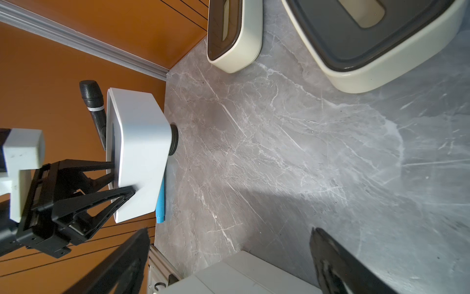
The dark lid near (348, 45), relative to the gripper: left side or right side?
right
In the wrist camera's image, what's the vertical gap between the dark lid near (348, 45) and the gripper's pointing direction?
up 97 millimetres
remaining TCP advance to the dark lid near (348, 45)?
144 millimetres
